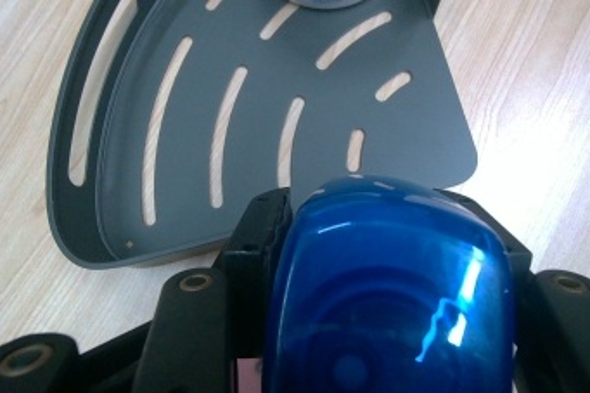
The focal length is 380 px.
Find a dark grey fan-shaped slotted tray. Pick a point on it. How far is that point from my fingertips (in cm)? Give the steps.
Where the fingertips would meet: pixel (357, 233), depth ≈ 11.4 cm
Dark grey fan-shaped slotted tray: pixel (417, 149), depth ≈ 21.8 cm
Ahead = object depth - fingertip depth = 21.8 - 11.4 = 10.4 cm
Right of the fingertips ≈ 4.4 cm
Down from the fingertips ≈ -4.1 cm
Straight-line distance = √(ahead² + right² + down²) = √(10.4² + 4.4² + (-4.1)²) = 12.0 cm
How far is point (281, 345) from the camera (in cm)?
6.6
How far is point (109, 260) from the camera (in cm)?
20.5
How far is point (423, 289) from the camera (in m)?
0.066
